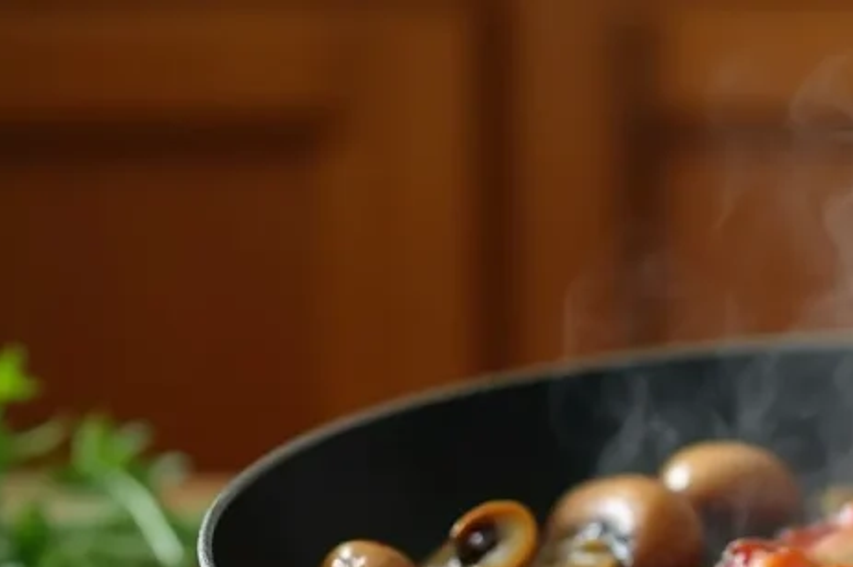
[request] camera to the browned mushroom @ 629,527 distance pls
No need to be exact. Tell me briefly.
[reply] Its depth is about 0.64 m.
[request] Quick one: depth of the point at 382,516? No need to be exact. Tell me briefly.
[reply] I'd estimate 0.66 m.
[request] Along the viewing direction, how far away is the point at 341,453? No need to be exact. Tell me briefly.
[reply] About 0.65 m from the camera.
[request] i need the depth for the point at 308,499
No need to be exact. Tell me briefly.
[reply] The depth is 0.64 m.
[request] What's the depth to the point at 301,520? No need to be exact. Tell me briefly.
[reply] I'd estimate 0.63 m.
